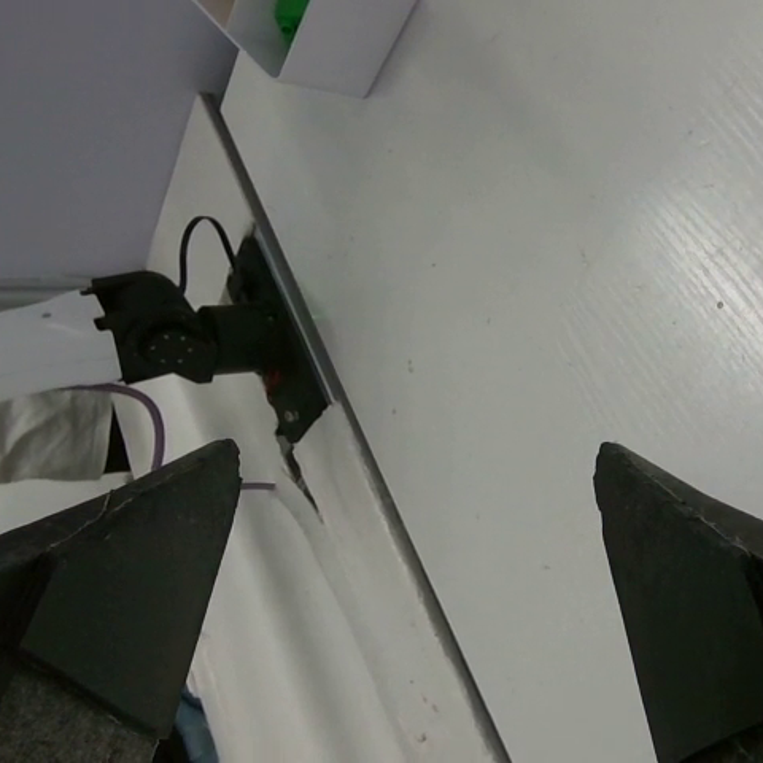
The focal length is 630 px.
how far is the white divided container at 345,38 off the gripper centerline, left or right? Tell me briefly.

About 57 mm left, I think.

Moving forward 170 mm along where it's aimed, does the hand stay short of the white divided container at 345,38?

Yes.

